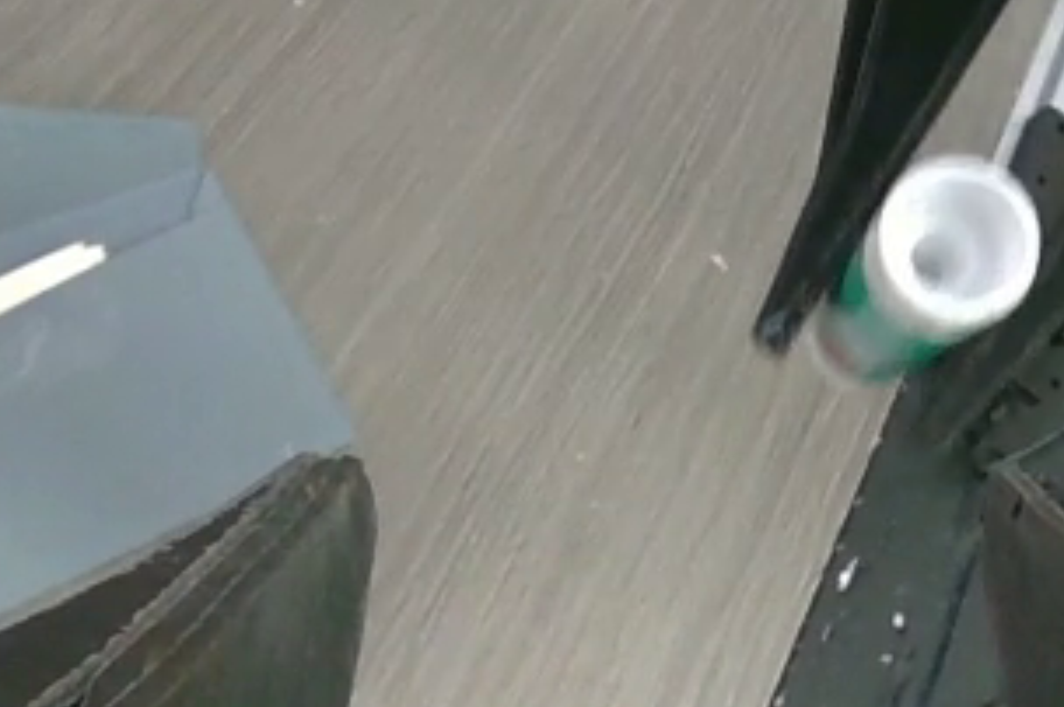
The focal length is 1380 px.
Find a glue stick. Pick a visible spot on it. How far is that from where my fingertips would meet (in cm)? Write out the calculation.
Where the fingertips would meet: at (672, 480), depth ≈ 14.9 cm
Glue stick: at (946, 267), depth ≈ 17.3 cm
Forward = object depth - fingertip depth = 17.3 - 14.9 = 2.4 cm
Right of the fingertips ≈ 3.4 cm
Down from the fingertips ≈ -2.4 cm
Distance = √(forward² + right² + down²) = √(2.4² + 3.4² + (-2.4)²) = 4.8 cm
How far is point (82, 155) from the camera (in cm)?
45.7
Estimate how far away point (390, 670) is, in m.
0.445
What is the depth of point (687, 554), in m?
0.514
